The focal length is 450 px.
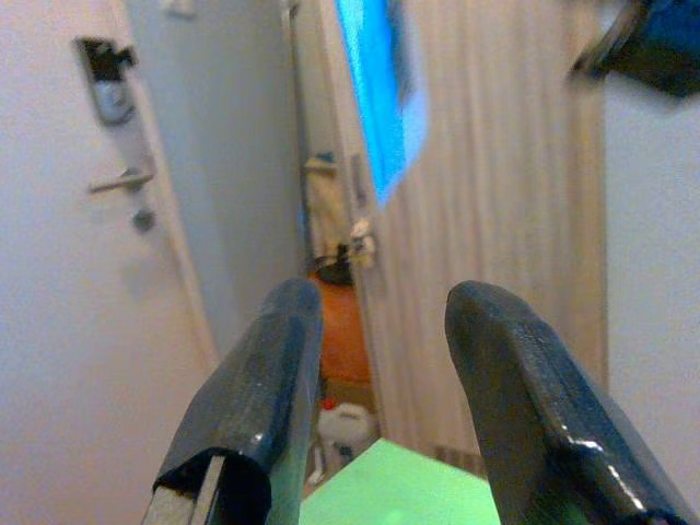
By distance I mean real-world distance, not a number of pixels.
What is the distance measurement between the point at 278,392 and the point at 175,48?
3.490 ft

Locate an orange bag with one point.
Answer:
[340, 328]

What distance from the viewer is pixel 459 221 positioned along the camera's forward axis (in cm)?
86.2

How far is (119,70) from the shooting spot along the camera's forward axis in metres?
0.85

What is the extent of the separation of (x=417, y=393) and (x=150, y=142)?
31.00 inches

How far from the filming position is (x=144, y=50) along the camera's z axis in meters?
0.88

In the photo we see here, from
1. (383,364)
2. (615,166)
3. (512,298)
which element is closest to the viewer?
(512,298)

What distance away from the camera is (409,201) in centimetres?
90.4

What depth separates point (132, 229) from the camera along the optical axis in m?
0.87

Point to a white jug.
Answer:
[340,421]

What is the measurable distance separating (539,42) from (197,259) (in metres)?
0.78

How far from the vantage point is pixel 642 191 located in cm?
58.8

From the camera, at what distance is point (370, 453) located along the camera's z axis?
66.3 centimetres

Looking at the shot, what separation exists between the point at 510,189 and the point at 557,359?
0.78 m

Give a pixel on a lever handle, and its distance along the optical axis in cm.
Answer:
[119,179], 83.8 cm

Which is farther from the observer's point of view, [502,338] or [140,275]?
[140,275]

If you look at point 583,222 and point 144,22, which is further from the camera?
point 144,22

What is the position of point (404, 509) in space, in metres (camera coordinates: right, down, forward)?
(0.063, 0.306, 0.547)

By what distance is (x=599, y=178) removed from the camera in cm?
61.7

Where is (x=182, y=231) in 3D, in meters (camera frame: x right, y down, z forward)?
(-0.369, -0.067, 0.951)
